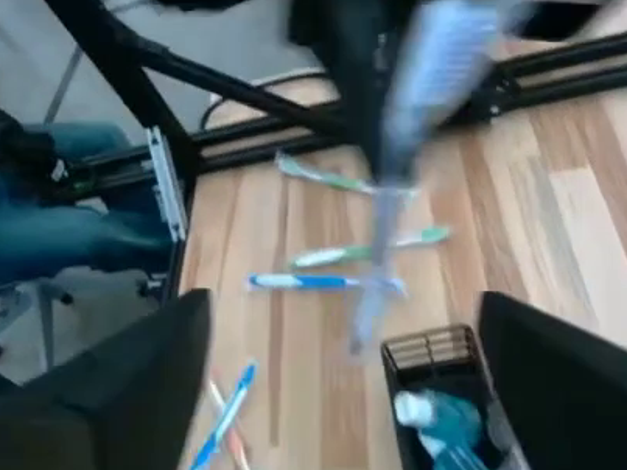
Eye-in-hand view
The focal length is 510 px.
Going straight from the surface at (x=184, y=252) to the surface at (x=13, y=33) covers 340.0 centimeters.
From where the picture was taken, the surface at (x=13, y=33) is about 321.0 centimeters away.
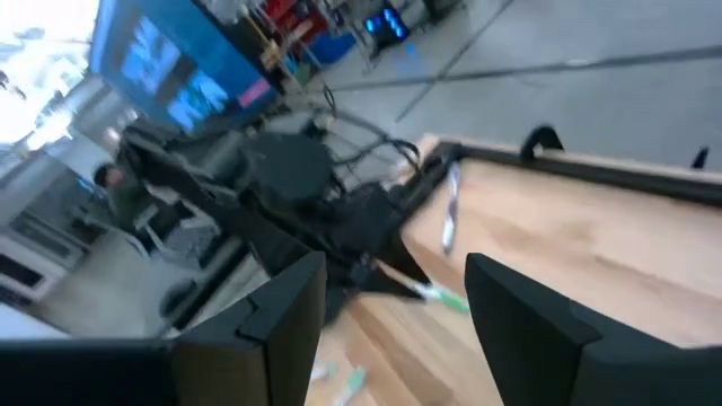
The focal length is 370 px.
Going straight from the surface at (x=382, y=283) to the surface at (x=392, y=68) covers 424.6 centimeters.
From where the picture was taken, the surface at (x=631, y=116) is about 163.2 centimeters away.
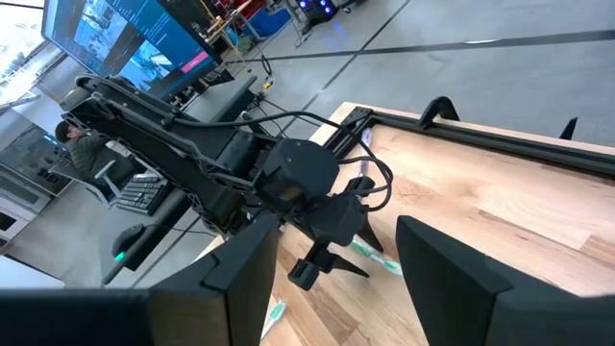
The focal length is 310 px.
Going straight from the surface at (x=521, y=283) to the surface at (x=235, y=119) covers 104.0 centimeters.
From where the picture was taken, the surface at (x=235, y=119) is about 104.2 centimeters away.
